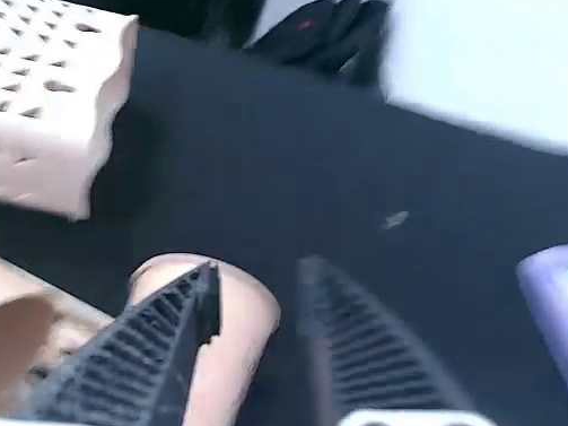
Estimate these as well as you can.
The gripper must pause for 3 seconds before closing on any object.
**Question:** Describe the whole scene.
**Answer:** Two ribbed gripper jaws reach in from the bottom of the view over a dark surface. A pale container with holes in it is at the upper left, a pale pinkish rounded object is by the left jaw, and part of a purple object shows at the right edge. In the background there is a bright white area and something black with a small red mark.

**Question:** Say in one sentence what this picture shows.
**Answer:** A gripper with two dark jaws is held over a dark surface with a few pale objects on it.

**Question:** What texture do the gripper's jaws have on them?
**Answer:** The dark jaws are covered in rows of raised ridges.

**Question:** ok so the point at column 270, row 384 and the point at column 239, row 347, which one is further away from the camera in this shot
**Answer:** The point at column 270, row 384

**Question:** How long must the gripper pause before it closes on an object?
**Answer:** 3 seconds

